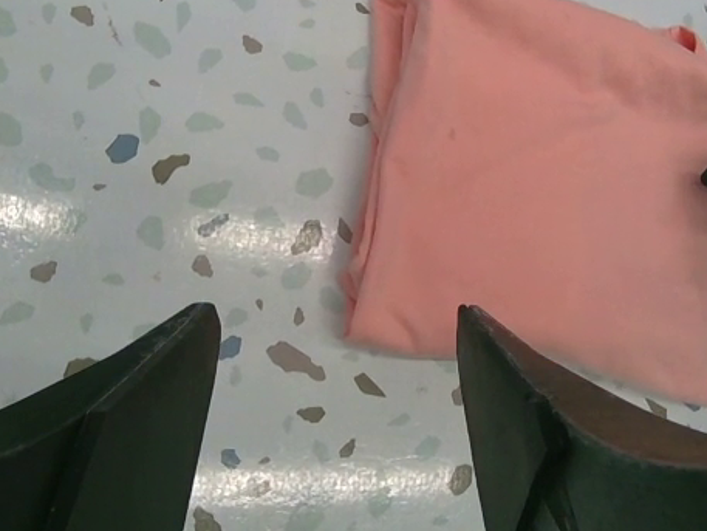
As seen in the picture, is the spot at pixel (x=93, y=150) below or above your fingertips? above
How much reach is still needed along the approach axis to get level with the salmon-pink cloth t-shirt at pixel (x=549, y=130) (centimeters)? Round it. about 16 cm
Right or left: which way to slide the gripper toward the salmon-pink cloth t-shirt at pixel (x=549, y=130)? right
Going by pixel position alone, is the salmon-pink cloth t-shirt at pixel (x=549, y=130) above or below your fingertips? above
